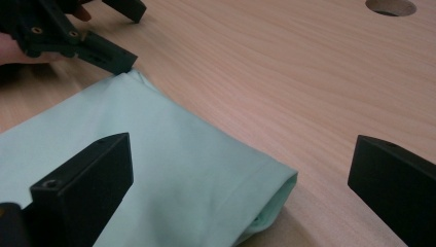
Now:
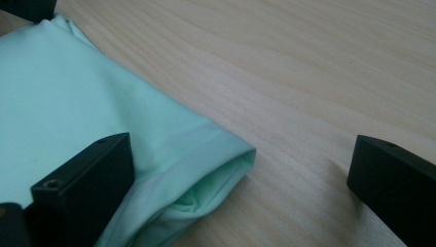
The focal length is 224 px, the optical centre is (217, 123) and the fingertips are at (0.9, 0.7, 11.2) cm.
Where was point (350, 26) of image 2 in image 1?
[369, 54]
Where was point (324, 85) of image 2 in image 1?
[355, 92]
